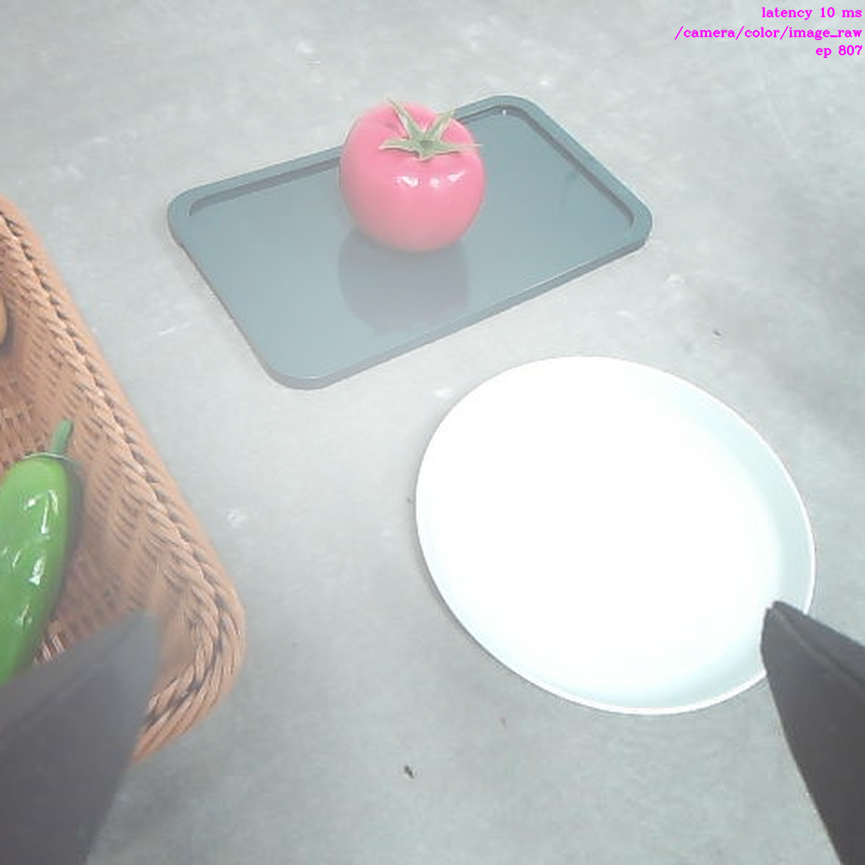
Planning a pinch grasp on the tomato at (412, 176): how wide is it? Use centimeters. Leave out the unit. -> 8.1
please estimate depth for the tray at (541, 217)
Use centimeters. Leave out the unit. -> 51.8
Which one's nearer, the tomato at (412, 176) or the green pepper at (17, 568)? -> green pepper
